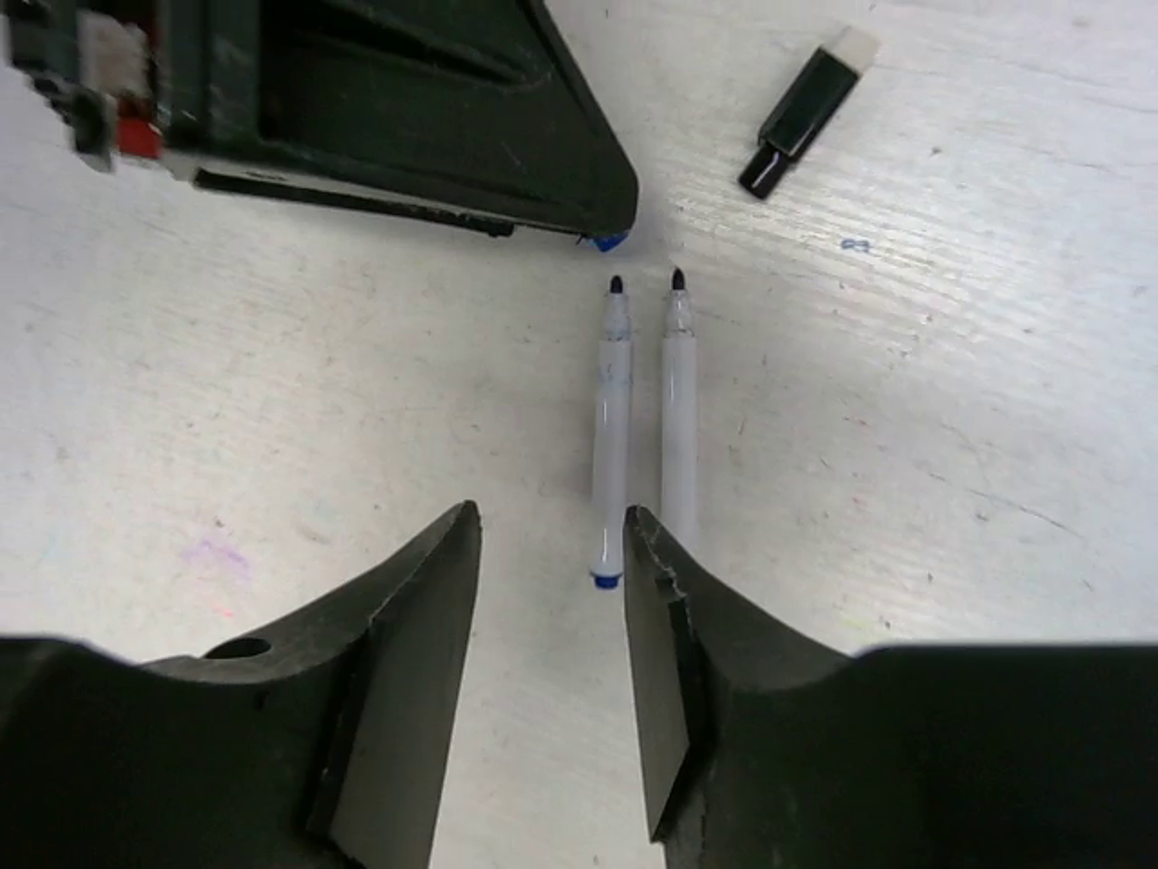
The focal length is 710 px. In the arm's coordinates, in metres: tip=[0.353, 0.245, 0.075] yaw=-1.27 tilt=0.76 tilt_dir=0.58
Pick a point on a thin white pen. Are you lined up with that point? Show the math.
Thin white pen: pixel (612, 399)
Where the gripper would land if lowered vertically: (607, 470)
Error right in the image ≈ 0.001 m
Error up in the image ≈ 0.021 m
Image right, in the arm's axes = (cos(yaw), sin(yaw)) = (cos(-1.27), sin(-1.27)) = (0.296, -0.955)
Image up, in the arm's axes = (-sin(yaw), cos(yaw)) = (0.955, 0.296)
Move = error right × image right + error up × image up = 0.001 × (0.296, -0.955) + 0.021 × (0.955, 0.296) = (0.020, 0.005) m
New position = tip + move = (0.353, 0.245) + (0.020, 0.005) = (0.373, 0.250) m
Length of the move = √(0.020² + 0.005²) = 0.021 m
Lined up (within 0.02 m)? 0.021 ≥ 0.02, so no
